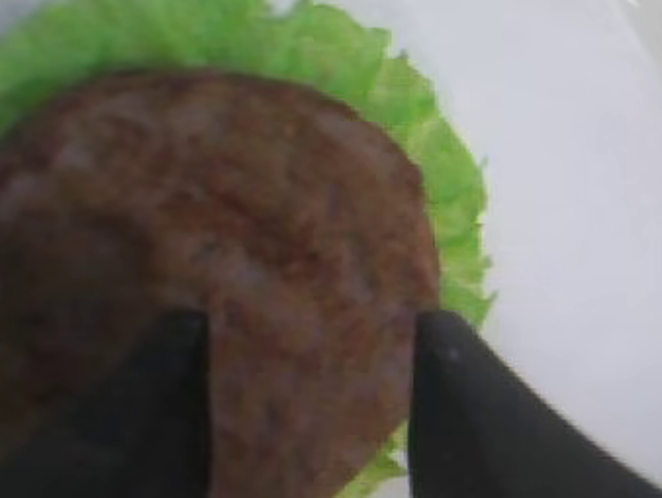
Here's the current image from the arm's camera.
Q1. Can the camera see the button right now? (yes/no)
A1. no

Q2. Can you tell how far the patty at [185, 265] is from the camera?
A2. The patty at [185, 265] sits about 16.4 centimeters away.

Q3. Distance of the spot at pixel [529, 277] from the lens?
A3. Estimated at 23.6 centimeters.

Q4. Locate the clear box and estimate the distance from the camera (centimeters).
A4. I can't find the clear box in this picture.

